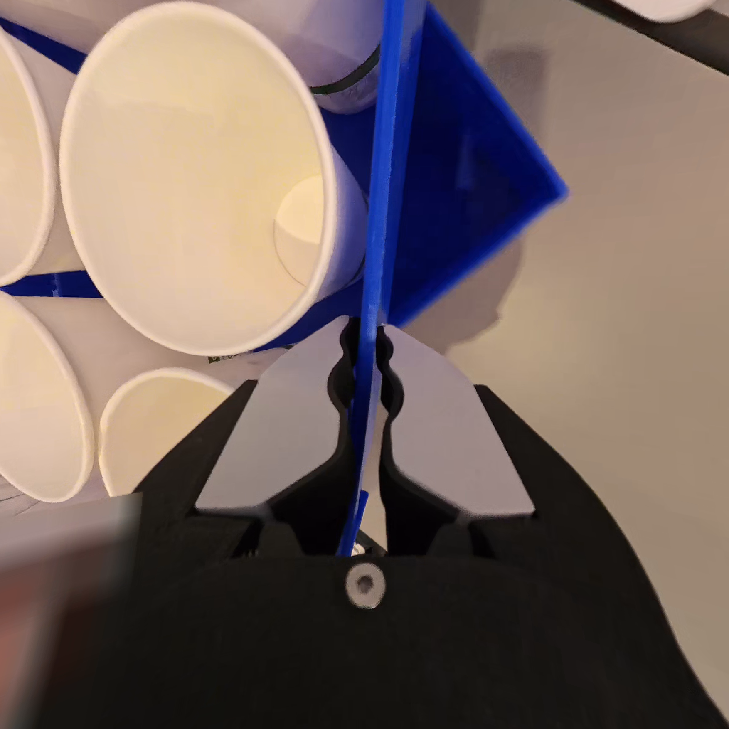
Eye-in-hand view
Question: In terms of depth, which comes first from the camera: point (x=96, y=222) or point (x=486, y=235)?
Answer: Point (x=96, y=222)

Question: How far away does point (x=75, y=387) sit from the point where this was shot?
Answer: 13.3 cm

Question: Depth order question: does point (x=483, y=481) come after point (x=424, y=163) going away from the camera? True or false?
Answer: False

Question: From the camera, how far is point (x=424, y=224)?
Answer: 27.9 cm

